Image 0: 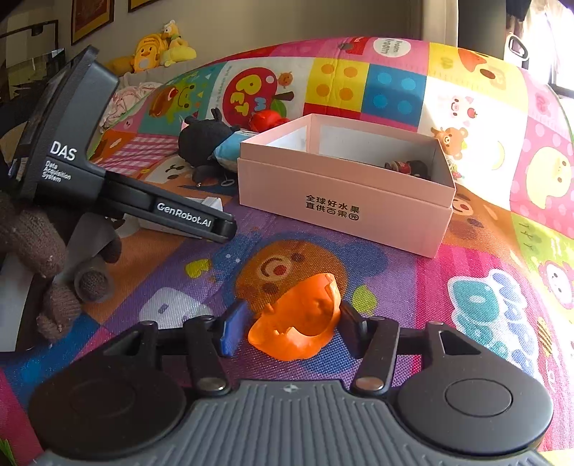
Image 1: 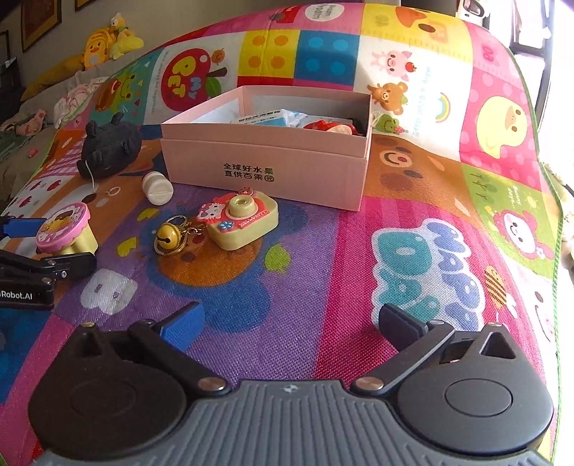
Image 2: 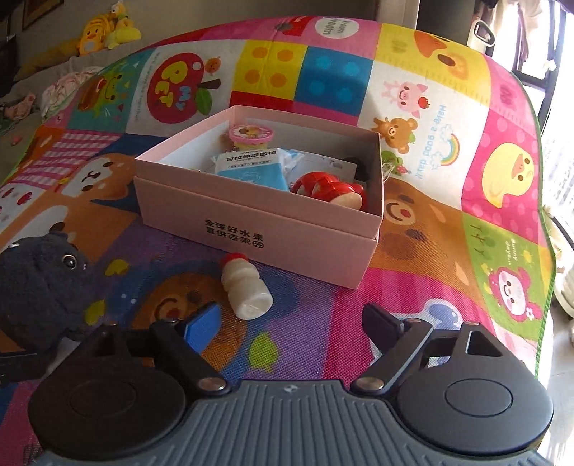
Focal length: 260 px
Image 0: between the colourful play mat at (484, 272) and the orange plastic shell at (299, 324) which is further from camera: colourful play mat
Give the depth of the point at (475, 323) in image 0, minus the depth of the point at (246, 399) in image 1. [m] 0.104
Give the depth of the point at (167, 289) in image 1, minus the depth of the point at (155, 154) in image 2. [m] -0.039
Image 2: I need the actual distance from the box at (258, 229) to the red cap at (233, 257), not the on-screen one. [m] 0.027
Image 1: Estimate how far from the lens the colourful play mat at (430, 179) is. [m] 0.284
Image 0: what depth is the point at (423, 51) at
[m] 0.348
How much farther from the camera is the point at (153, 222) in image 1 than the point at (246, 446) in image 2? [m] 0.186
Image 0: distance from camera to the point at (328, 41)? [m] 0.414
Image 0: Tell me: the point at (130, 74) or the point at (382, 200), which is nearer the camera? point at (382, 200)
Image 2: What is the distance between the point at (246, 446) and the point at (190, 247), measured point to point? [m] 0.200
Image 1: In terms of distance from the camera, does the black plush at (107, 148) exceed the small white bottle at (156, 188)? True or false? true
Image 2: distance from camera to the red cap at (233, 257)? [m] 0.189
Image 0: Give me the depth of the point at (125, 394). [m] 0.045
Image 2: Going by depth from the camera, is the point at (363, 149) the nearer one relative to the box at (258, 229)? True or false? false
